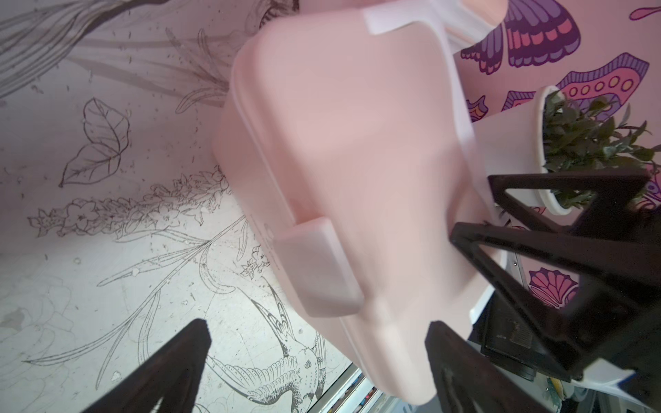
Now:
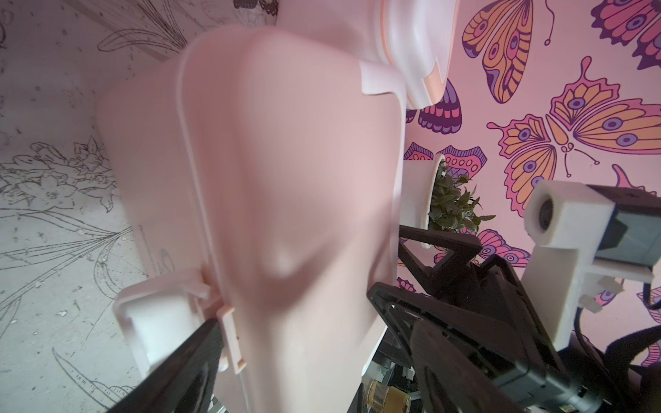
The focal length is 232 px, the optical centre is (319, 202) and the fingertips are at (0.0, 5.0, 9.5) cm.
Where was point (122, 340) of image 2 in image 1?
[228, 326]
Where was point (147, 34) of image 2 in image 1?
[203, 91]
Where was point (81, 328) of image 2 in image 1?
[198, 314]
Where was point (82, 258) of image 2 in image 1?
[190, 261]
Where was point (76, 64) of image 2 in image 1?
[166, 128]
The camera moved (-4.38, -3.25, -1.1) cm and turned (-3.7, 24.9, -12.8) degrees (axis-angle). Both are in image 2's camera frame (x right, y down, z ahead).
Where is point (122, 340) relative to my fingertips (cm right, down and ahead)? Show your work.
Match in image 1: (228, 326)
Lens distortion: small
With the camera's turn undone = (228, 326) rotated by (3.7, -24.9, 12.8) degrees = (46, 305)
Parallax in x = 46 - 122 = -76 px
Pixels from centre = 46 - 319 = -273 px
Depth = (focal length * move right - pixels from centre * move ahead) / parallax = (232 * (-4.38) - (-273) * (-1.1)) / (-76) = (-1016.16 - 300.3) / (-76) = -1316.46 / (-76) = 17.3 cm
Right of the camera ≈ -14.7 cm
Down from the camera ≈ 9.6 cm
From the fingertips = (right, down, depth) - fingertips = (-14.7, 9.6, 17.3) - (0.0, 5.0, 9.5) = (-14.7, 4.6, 7.8) cm
Would the fingertips close on that exact spot? no
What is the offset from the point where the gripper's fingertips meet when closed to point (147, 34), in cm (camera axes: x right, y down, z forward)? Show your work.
Match in image 1: (203, 91)
Lens distortion: small
With the camera's turn undone = (203, 91) rotated by (3.7, -24.9, 12.8) degrees = (68, -26)
Parallax in x = 68 - 147 = -79 px
Pixels from centre = 68 - 319 = -251 px
Depth = (focal length * move right - pixels from centre * move ahead) / parallax = (232 * (-4.38) - (-251) * (-1.1)) / (-79) = (-1016.16 - 276.1) / (-79) = -1292.26 / (-79) = 16.4 cm
Right of the camera ≈ -12.2 cm
Down from the camera ≈ -11.2 cm
From the fingertips = (right, down, depth) - fingertips = (-12.2, -11.2, 16.4) - (0.0, 5.0, 9.5) = (-12.2, -16.2, 6.9) cm
Would the fingertips close on that exact spot? no
